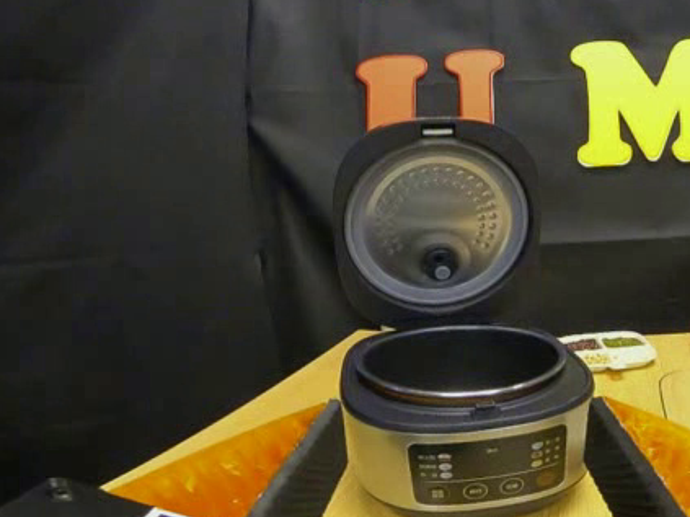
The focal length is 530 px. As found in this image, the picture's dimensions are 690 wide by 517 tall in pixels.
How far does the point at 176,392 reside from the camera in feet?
3.453

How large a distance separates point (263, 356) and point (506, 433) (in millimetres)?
926

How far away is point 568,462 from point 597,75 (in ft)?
2.746

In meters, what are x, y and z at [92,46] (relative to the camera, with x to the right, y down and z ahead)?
(-0.525, -0.421, 0.851)

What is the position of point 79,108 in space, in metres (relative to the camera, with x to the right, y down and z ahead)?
(-0.526, -0.284, 0.861)

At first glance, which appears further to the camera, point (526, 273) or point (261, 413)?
point (261, 413)

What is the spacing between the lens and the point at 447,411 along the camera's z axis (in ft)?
1.230

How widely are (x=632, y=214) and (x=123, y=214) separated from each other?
98.5 centimetres

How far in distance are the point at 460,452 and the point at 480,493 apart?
0.053 meters

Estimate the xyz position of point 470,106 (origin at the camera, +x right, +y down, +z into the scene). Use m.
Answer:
(0.244, -0.342, 0.967)

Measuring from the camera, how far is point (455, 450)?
1.175 feet

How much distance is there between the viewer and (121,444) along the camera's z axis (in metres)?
0.948

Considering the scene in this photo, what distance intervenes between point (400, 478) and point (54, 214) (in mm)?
796

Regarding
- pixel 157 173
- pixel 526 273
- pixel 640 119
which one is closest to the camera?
pixel 526 273

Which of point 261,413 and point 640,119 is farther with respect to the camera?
point 640,119

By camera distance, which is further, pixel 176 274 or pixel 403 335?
pixel 176 274

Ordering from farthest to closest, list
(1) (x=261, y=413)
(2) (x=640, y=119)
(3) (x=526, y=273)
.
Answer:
(2) (x=640, y=119)
(1) (x=261, y=413)
(3) (x=526, y=273)

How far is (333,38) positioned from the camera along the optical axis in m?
1.056

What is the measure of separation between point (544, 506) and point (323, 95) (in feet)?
3.178

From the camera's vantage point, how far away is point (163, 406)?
1.027 m

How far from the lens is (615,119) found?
86.1cm

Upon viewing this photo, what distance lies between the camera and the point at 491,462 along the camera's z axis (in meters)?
0.359

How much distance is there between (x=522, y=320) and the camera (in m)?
0.978
